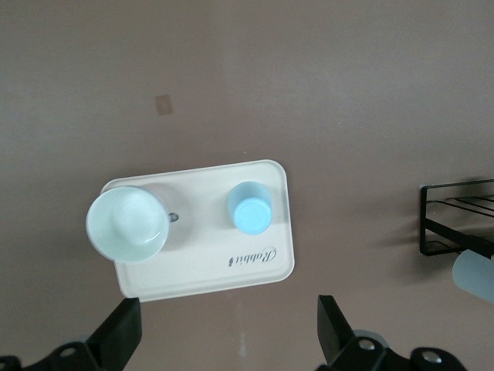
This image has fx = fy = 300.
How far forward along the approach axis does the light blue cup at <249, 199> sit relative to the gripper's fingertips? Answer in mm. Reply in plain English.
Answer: The fingertips would draw level with the light blue cup at <249, 199> after a forward move of 267 millimetres.
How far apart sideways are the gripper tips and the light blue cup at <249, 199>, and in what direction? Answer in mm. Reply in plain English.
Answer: The side-to-side move that centers the gripper on the light blue cup at <249, 199> is 10 millimetres to the right.
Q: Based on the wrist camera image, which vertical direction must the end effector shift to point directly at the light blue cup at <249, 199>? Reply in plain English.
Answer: In my own camera frame, to point at the light blue cup at <249, 199> I have to go up.
